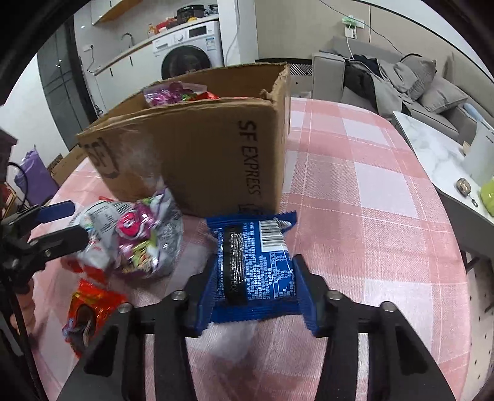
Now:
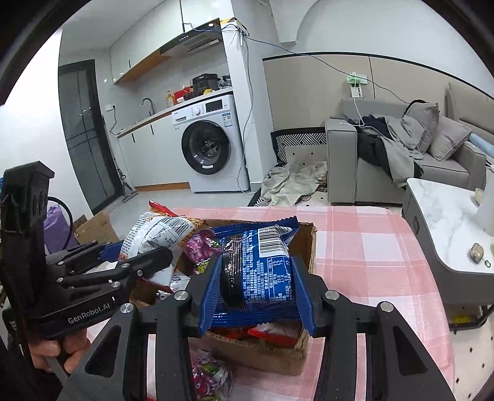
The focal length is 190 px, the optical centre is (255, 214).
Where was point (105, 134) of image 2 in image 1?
[82, 74]
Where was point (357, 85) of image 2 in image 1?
[352, 27]
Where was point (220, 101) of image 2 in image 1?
[204, 27]
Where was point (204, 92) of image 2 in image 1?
[188, 20]
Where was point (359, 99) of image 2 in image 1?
[352, 40]
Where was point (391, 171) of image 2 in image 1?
[377, 104]
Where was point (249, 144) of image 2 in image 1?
hidden
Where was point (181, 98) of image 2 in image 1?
[164, 28]
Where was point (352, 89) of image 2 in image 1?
[347, 29]
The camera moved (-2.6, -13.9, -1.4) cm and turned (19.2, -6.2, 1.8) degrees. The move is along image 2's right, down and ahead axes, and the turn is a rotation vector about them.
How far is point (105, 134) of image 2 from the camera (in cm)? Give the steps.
Match in image 1: (82, 74)
Lens distortion: too large to triangulate
Estimated depth ≈ 197.5 cm
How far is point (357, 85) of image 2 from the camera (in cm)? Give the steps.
Match in image 1: (352, 27)
Lens distortion: too large to triangulate
Estimated depth ≈ 138.6 cm
